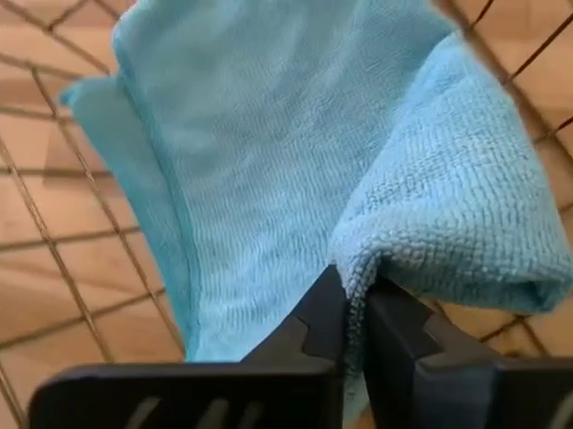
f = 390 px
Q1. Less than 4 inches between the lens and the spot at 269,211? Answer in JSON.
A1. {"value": false}

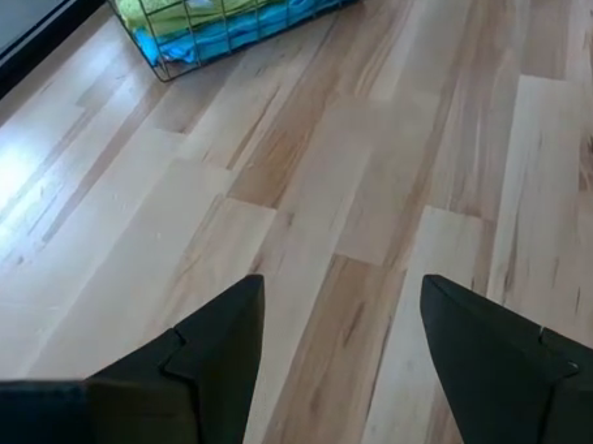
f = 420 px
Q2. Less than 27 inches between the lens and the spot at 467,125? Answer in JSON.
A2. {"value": true}

